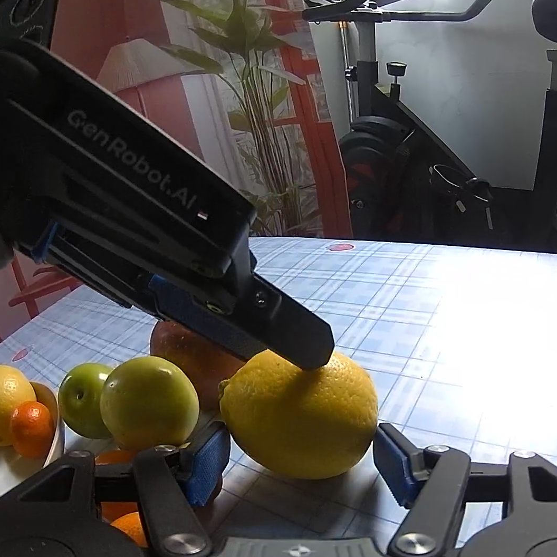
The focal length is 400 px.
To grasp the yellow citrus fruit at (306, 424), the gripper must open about 5.5 cm.
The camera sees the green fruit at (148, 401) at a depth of 16.0 cm.
